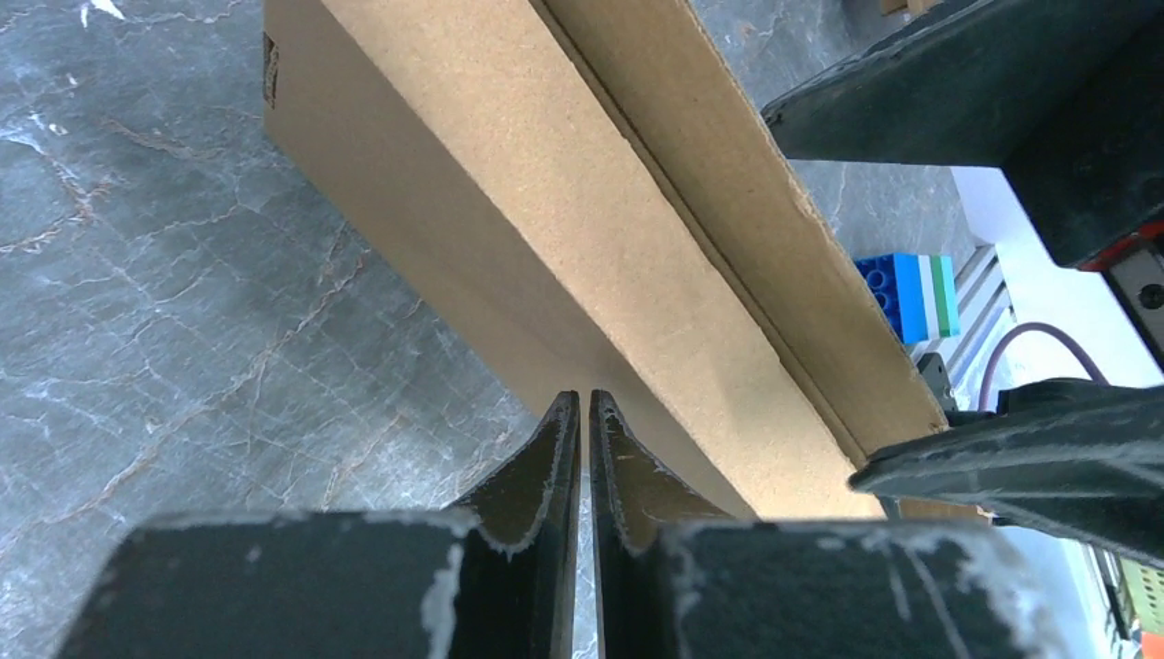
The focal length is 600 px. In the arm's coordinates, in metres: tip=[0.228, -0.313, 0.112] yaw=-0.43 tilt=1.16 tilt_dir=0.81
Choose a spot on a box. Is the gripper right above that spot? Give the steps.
Box: at (478, 150)
Where the gripper would land: (583, 405)
Offset right in the image ≈ -0.043 m
Offset up in the image ≈ 0.044 m
Image right, in the arm's axes = (cos(yaw), sin(yaw)) = (cos(-0.43), sin(-0.43)) = (0.909, -0.417)
Image up, in the arm's axes = (-sin(yaw), cos(yaw)) = (0.417, 0.909)
Move = offset right × image right + offset up × image up = -0.043 × (0.909, -0.417) + 0.044 × (0.417, 0.909) = (-0.021, 0.058) m
Goal = tip + move = (0.228, -0.313) + (-0.021, 0.058) = (0.207, -0.255) m
Distance to move = √((-0.021)² + 0.058²) = 0.062 m
Lined up (within 0.02 m)? 0.062 ≥ 0.02, so no
